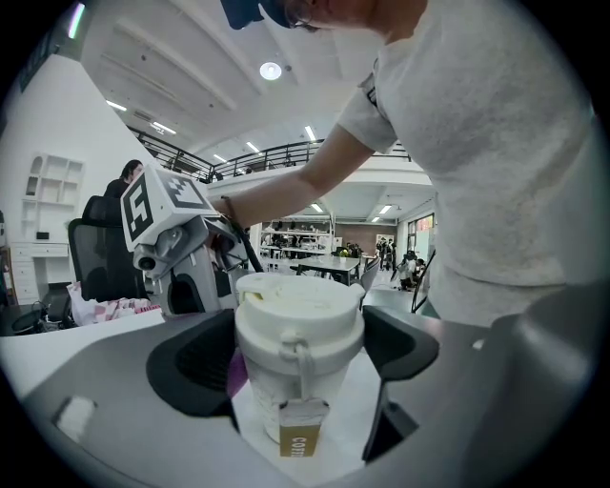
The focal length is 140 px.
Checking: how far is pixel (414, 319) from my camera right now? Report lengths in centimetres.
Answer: 7.7
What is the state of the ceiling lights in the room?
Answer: Switched on
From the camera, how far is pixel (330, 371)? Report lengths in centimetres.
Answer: 7.8
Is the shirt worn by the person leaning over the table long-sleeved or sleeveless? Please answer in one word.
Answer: Short-sleeved
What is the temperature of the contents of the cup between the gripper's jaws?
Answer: The temperature of the cup's contents cannot be determined from the photo.
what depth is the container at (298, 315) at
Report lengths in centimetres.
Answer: 8.2
